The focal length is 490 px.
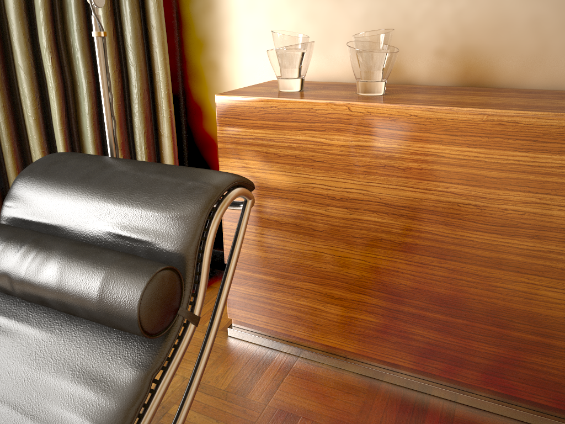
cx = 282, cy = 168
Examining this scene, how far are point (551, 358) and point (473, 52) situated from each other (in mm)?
937

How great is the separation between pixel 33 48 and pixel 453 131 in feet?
4.85

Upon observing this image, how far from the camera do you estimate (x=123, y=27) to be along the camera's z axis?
1788mm

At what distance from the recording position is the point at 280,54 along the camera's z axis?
1504 mm

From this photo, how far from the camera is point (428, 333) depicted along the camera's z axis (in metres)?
1.44

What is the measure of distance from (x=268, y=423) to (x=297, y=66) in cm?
107

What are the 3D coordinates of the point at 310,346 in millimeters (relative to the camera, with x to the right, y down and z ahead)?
(96, 614, 1680)

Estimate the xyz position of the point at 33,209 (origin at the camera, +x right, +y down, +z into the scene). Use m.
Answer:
(-0.57, 0.09, 1.12)

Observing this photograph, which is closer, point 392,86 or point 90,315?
point 90,315

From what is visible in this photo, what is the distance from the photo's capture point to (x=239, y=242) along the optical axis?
1084 mm

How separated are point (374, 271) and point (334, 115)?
487 millimetres

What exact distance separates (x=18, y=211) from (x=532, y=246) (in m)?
1.26

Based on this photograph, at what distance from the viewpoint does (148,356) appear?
0.89 meters

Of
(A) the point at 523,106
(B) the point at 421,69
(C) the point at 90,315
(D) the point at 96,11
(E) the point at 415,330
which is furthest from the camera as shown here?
(B) the point at 421,69

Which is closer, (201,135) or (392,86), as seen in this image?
(392,86)

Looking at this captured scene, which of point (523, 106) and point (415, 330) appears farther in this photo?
point (415, 330)

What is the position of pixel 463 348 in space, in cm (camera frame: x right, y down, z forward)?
(52, 52, 141)

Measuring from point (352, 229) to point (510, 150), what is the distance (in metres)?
0.49

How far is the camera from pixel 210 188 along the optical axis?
1006mm

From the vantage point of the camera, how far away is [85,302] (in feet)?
2.83

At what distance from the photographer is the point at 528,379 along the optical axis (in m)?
1.35

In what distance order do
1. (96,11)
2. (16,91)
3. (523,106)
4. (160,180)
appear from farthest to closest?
(16,91) > (96,11) > (523,106) > (160,180)

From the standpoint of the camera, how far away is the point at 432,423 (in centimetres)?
140
